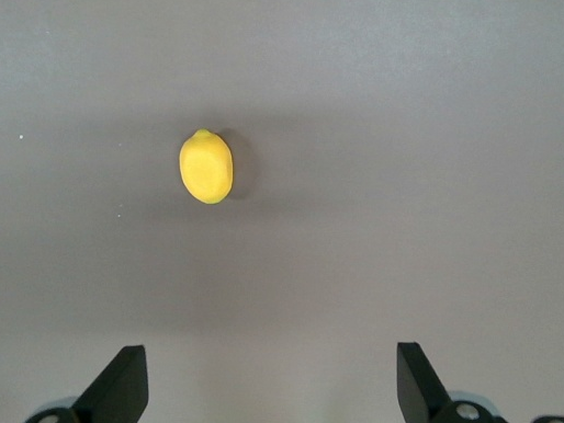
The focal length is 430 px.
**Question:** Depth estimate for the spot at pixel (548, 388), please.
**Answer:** 0.610 m.

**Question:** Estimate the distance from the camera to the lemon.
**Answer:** 0.500 m.

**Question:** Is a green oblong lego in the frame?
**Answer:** No.

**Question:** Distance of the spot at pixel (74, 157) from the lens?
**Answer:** 0.569 m.

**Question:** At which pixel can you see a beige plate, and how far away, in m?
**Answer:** Not in the image.

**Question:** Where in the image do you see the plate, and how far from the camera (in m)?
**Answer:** Can't see any plate.

